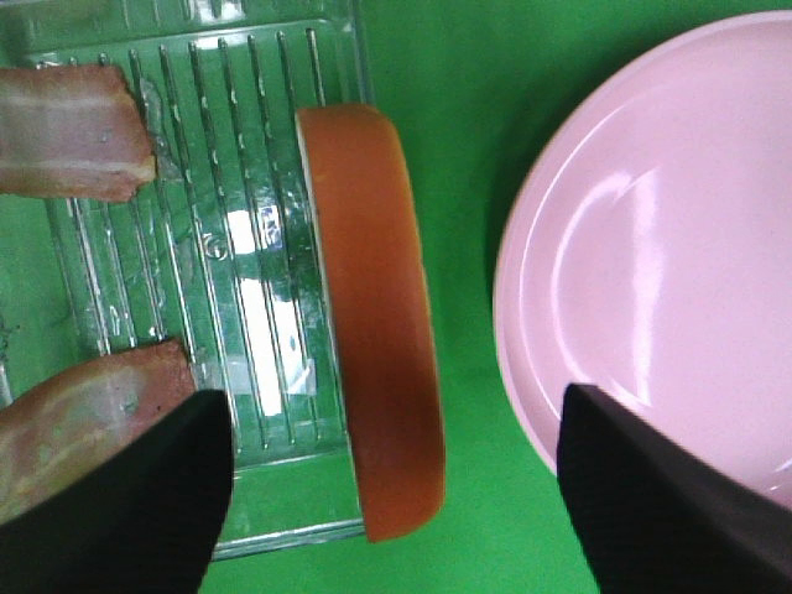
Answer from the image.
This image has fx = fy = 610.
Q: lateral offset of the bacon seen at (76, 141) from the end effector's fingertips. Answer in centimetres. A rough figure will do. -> left 12 centimetres
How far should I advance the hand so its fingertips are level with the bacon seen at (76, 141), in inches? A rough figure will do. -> approximately 5 inches
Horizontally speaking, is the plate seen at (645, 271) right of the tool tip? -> yes
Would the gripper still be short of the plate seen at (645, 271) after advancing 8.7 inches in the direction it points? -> no
